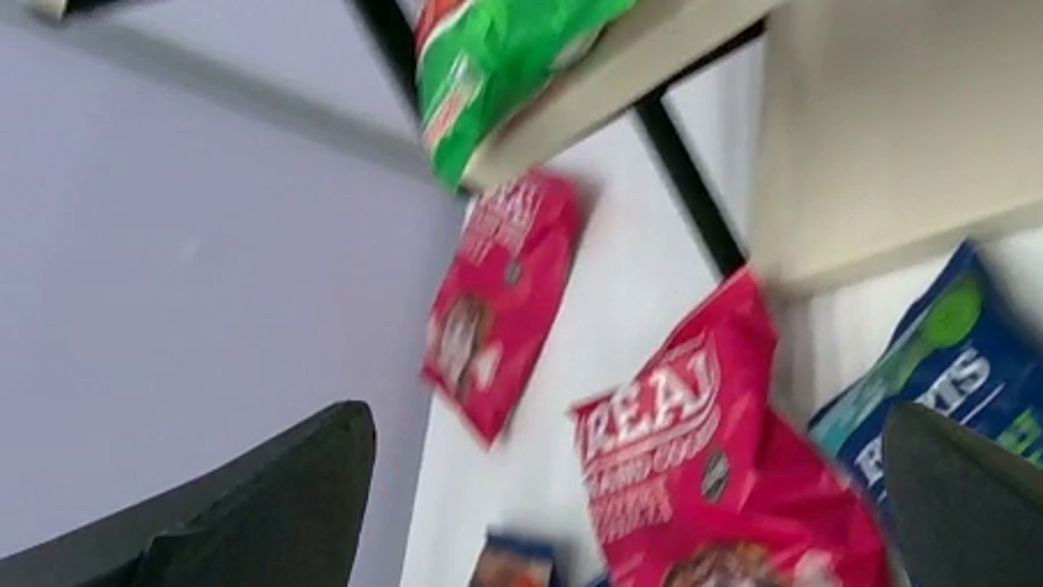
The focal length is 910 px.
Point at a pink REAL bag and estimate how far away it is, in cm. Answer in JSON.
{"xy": [496, 307], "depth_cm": 86.7}
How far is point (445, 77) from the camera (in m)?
0.384
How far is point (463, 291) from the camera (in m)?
0.903
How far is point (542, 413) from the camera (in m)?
0.799
